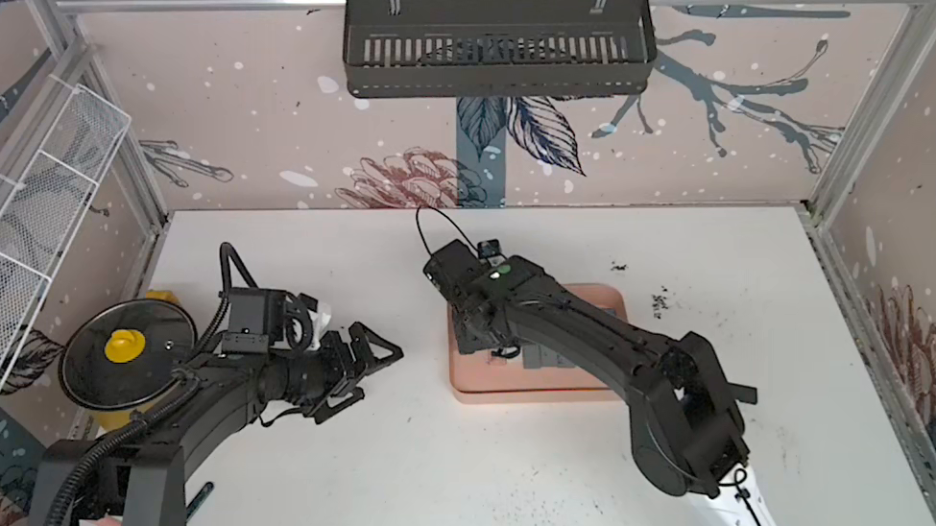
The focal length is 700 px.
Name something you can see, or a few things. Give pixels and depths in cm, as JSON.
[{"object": "black hanging wire basket", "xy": [422, 51], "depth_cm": 107.6}, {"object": "yellow electric cooking pot", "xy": [120, 357], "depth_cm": 88.4}]
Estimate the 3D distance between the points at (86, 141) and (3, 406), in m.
0.428
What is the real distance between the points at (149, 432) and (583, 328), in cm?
39.6
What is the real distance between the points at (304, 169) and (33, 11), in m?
0.449
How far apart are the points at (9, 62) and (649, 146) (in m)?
0.969
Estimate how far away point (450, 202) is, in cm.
125.7
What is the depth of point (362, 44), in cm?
95.5
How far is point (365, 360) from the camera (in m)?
0.804
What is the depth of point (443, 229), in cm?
96.2
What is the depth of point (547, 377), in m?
1.021
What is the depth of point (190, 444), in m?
0.551
